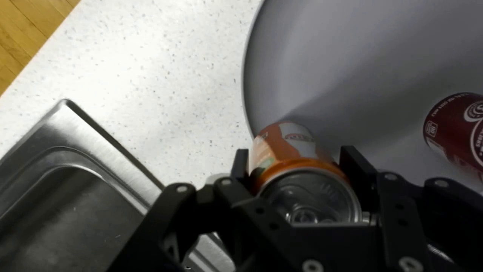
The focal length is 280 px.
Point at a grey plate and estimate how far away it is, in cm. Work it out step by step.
Location: (354, 62)
Opposite edges: (243, 95), (445, 95)
Size in the image = 445 - 243 = 202 px
Physical size: about 17.3 cm
Depth = focal length * physical size / size in the image = 280 * 17.3 / 202 = 24.0 cm
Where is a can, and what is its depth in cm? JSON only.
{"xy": [299, 178], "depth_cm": 13.7}
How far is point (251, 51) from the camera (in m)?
0.23
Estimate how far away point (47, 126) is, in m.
0.28
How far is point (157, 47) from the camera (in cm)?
24.4
